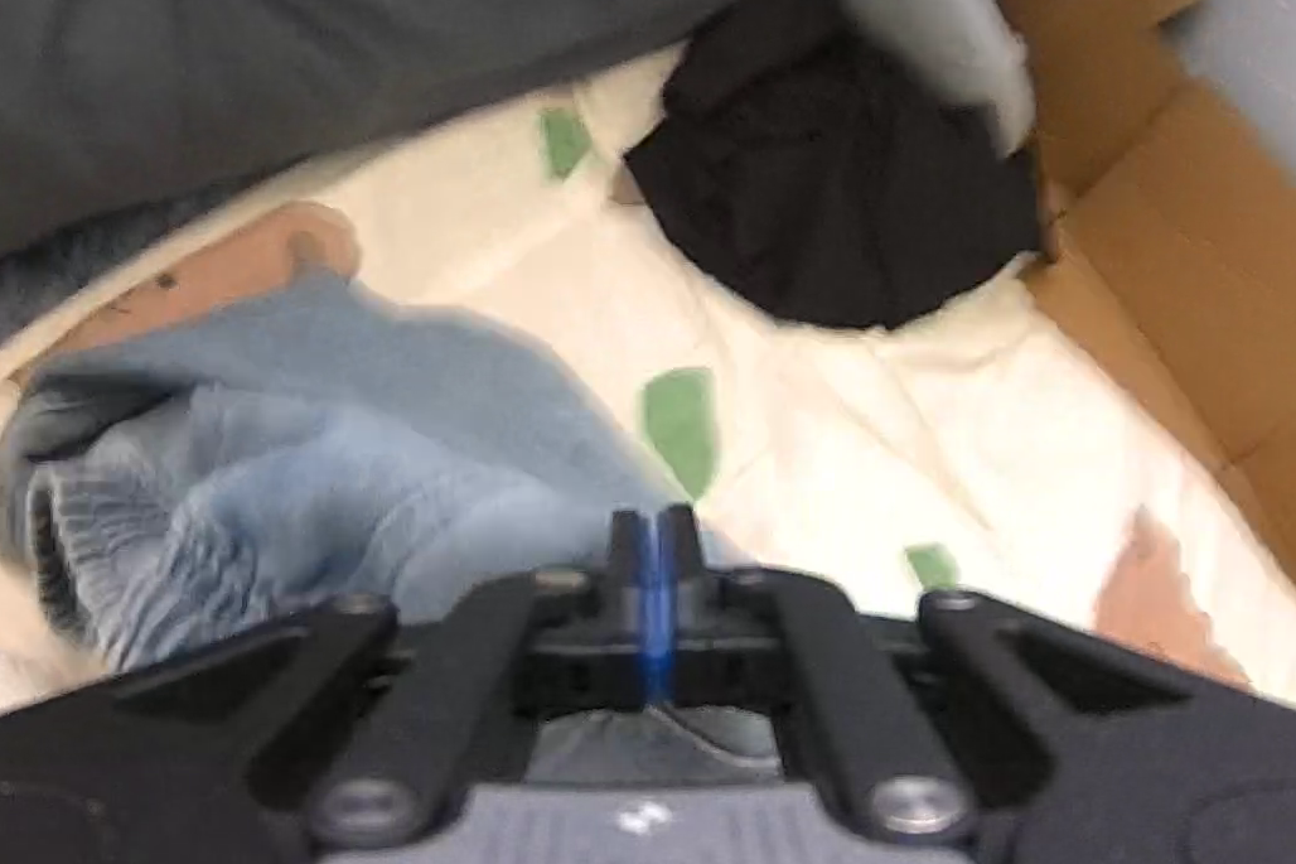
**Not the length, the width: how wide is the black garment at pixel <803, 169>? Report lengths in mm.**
230

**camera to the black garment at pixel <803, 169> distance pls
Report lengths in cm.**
57

